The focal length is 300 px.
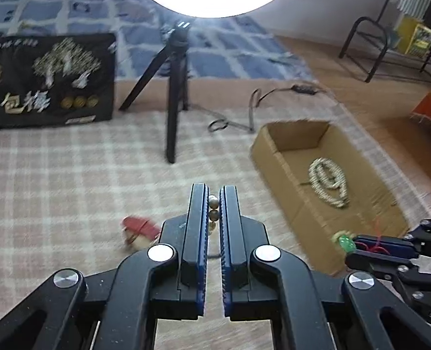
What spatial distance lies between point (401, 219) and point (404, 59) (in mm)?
2745

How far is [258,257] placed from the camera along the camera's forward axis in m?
0.084

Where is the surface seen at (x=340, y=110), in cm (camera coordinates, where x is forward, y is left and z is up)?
(70.0, -31.2, 15.2)

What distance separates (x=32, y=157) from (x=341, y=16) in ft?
7.545

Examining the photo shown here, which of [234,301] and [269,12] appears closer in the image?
[234,301]

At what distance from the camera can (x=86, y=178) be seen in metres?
0.385

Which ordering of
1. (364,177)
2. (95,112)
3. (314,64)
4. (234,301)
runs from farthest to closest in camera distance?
(314,64) → (364,177) → (95,112) → (234,301)

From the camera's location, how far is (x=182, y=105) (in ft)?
1.761

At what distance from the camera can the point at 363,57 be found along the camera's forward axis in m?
2.104

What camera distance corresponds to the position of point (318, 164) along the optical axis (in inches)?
20.23

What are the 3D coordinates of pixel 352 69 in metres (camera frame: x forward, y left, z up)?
(1.883, -0.972, 0.708)

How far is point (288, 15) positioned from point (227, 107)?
1.599m

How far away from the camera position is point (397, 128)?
4.842 feet

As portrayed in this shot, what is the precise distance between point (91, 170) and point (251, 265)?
36.2cm

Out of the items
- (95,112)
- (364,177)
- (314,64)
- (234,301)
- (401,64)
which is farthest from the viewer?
(401,64)

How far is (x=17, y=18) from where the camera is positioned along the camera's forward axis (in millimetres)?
637

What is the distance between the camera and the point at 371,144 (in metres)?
0.625

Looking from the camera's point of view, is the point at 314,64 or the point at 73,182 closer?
the point at 73,182

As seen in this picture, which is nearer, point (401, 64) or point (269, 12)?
point (269, 12)

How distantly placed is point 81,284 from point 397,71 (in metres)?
2.828

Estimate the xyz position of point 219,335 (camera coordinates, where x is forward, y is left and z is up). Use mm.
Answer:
(302, -6, -179)

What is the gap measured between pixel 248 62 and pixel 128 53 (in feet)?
1.066

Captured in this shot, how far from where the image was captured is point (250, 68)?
2.474 ft
